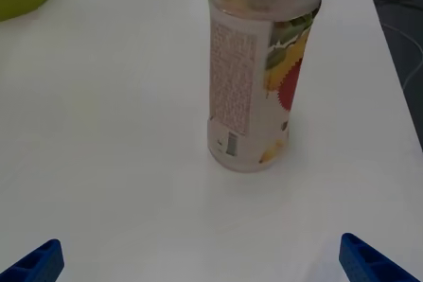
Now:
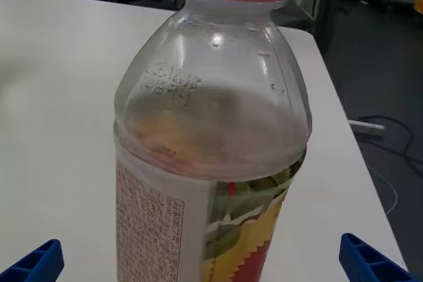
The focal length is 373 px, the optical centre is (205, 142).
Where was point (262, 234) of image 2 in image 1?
[298, 53]
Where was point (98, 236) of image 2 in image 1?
[178, 88]
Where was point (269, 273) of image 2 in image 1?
[301, 101]
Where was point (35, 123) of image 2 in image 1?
[103, 13]
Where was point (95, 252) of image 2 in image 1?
[178, 98]
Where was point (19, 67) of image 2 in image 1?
out of view
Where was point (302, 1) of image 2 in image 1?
out of view
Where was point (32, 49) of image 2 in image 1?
out of view
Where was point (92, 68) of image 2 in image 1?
out of view
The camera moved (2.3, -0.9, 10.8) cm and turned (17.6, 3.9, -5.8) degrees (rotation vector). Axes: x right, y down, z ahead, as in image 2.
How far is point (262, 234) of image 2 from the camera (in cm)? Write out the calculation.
Match in image 1: (298, 53)
Lens distortion: small
With the camera's turn undone = (298, 53) rotated by (-17.6, -3.9, 5.8) degrees = (272, 178)
Shift in y = 178 - 234 = -56 px
Pixels from centre = 178 - 142 = 36 px
Depth = (focal length * move down - pixels from centre * move ahead) / shift = (373 * (-0.9) - 36 * 10.8) / (-56) = (-335.7 - 388.8) / (-56) = -724.5 / (-56) = 12.9 cm
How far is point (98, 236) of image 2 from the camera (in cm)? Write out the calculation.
Match in image 1: (178, 88)
Lens distortion: small
With the camera's turn undone = (178, 88) rotated by (-17.6, -3.9, 5.8) degrees = (152, 200)
Shift in x = 152 - 98 = 54 px
Pixels from centre = 152 - 205 = -53 px
Depth = (focal length * move right - pixels from centre * move ahead) / shift = (373 * 2.3 - (-53) * 10.8) / 54 = (857.9 - (-572.4)) / 54 = 1430.3 / 54 = 26.5 cm
